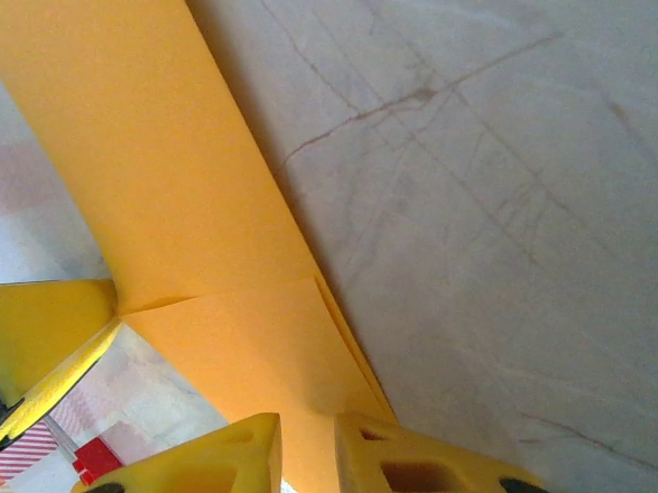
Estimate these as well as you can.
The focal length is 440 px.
quick one: wrist camera frame, up or down for the fingers to point at the orange-yellow paper at pixel column 118, row 86
Answer:
up
How far forward until the jaws are level with the orange-yellow paper at pixel column 118, row 86 (centimeters)? No need to be exact. Digits only.
Answer:
3
lateral offset of the orange-yellow paper at pixel column 118, row 86 from the gripper fingers (centimeters)? No need to be exact.
Answer:
left by 4
